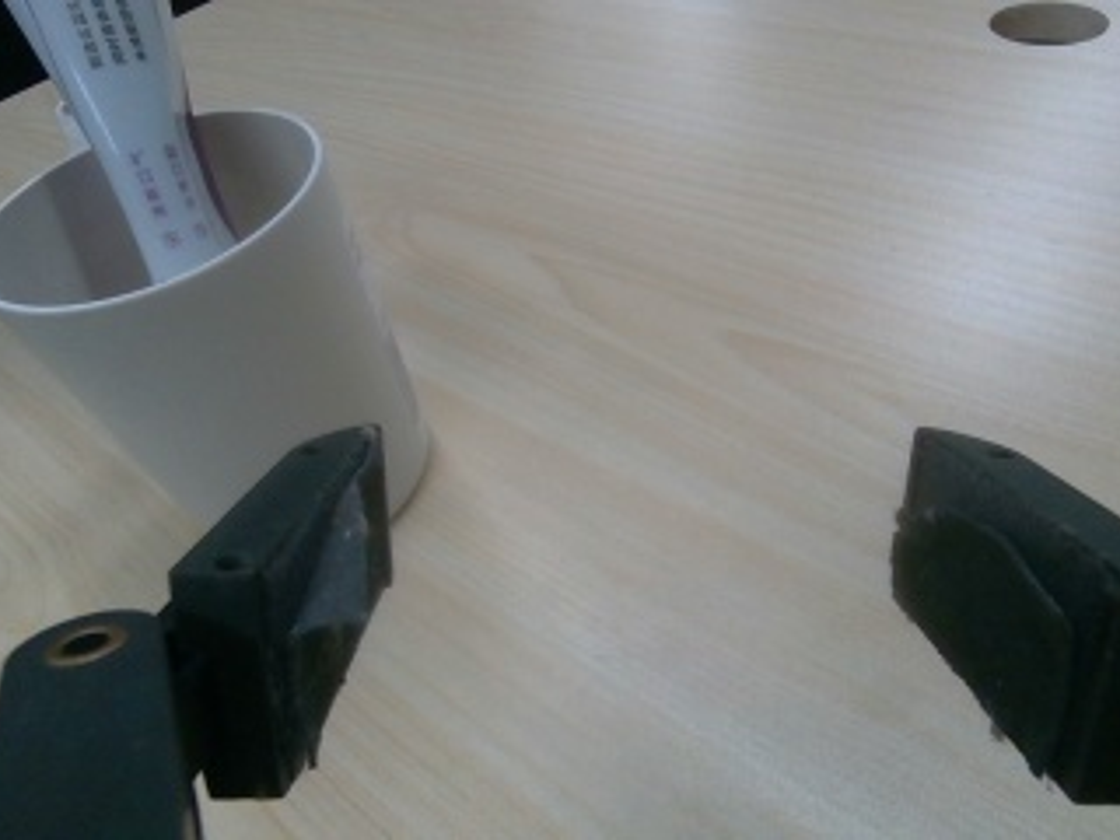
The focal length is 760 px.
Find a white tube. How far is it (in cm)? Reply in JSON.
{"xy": [103, 43], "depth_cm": 15.0}
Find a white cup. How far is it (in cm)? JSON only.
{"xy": [225, 362], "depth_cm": 15.8}
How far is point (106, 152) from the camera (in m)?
0.156
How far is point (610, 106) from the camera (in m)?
0.359
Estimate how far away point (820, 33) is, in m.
0.381
